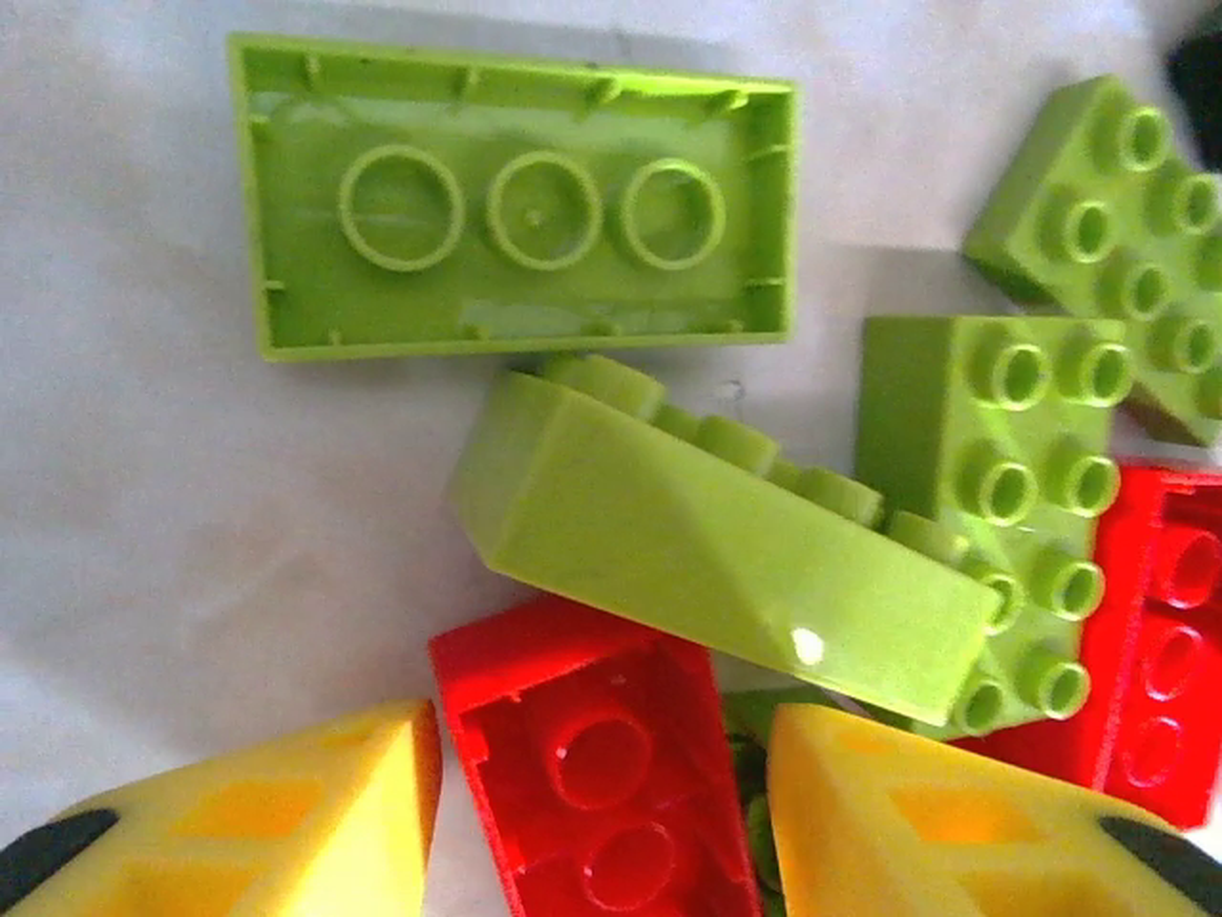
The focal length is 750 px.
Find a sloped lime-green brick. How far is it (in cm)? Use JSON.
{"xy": [707, 545], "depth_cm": 7.9}
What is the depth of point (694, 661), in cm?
8.9
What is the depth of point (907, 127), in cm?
11.3
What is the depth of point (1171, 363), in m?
0.12
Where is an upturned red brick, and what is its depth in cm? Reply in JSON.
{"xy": [592, 803], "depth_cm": 8.9}
